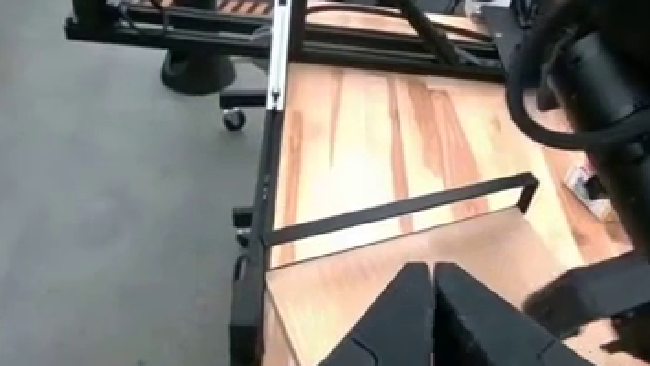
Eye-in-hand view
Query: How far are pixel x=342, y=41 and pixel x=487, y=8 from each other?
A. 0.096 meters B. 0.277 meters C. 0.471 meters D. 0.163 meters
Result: B. 0.277 meters
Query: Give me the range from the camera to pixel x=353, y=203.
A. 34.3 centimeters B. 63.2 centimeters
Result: B. 63.2 centimeters
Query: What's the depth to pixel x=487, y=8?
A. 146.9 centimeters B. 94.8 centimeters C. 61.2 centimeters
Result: B. 94.8 centimeters
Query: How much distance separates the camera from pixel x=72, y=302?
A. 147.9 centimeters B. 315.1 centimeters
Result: A. 147.9 centimeters
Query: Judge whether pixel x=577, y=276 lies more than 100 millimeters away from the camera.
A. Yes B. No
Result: A. Yes
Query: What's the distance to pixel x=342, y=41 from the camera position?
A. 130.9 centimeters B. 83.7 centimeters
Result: B. 83.7 centimeters
